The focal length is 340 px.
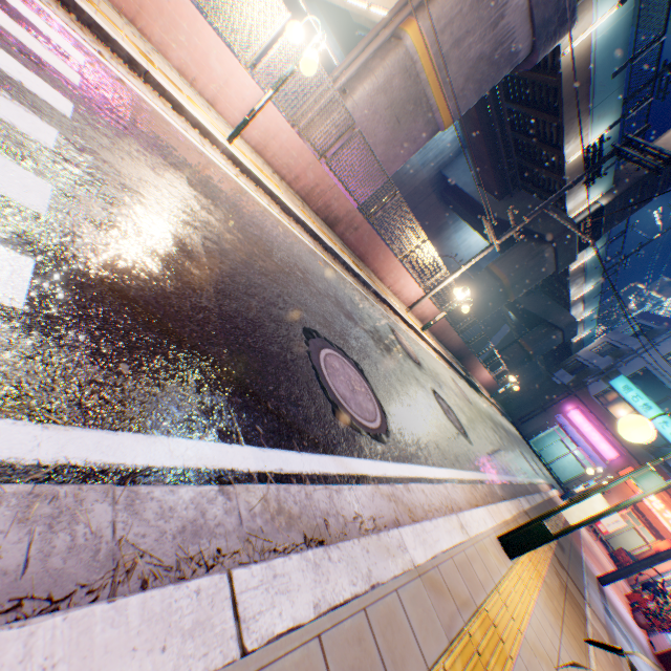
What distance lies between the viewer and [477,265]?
35.6 m

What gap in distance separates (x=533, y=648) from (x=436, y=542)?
4.14 ft

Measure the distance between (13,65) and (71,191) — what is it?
1.35 metres

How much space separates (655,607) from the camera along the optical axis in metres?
9.16

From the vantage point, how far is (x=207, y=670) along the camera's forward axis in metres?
0.90

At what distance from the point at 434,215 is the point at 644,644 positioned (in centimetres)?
2526

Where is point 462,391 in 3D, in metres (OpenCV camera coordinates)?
(5.25, 2.31, 13.83)

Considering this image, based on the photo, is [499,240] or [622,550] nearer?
[499,240]

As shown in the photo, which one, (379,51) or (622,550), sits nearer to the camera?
(379,51)

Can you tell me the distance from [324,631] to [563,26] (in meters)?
15.0

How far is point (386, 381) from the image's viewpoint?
516cm

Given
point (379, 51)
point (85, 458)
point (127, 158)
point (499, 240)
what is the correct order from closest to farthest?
1. point (85, 458)
2. point (127, 158)
3. point (379, 51)
4. point (499, 240)

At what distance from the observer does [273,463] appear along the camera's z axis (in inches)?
76.7

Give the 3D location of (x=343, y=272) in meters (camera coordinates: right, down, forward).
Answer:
(0.20, -1.62, 8.59)

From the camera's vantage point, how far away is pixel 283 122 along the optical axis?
762cm

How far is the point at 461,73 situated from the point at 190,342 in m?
11.9

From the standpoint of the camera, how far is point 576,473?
31312 mm

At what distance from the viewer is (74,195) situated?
6.77 ft

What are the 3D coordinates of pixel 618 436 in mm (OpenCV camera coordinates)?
(23608, 8453, 28031)

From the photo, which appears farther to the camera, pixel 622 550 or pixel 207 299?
pixel 622 550

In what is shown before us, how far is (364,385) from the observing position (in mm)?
4184

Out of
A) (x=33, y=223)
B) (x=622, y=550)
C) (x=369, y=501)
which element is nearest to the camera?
(x=33, y=223)

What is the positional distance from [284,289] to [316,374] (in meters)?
1.33
